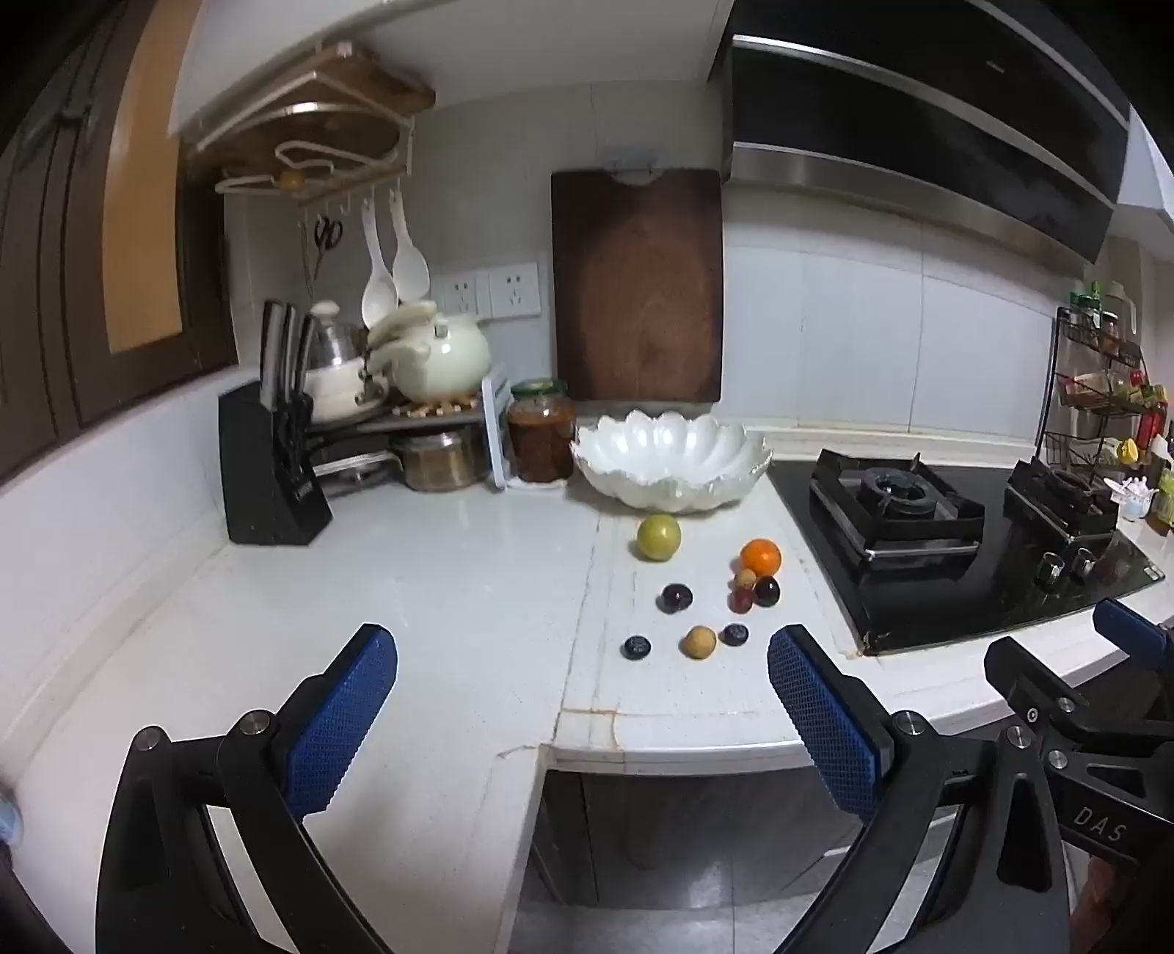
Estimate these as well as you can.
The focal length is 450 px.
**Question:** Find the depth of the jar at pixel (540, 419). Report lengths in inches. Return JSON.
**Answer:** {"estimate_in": 24.7}

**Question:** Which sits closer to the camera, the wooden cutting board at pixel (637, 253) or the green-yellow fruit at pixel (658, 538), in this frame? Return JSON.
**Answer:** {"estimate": "green-yellow fruit"}

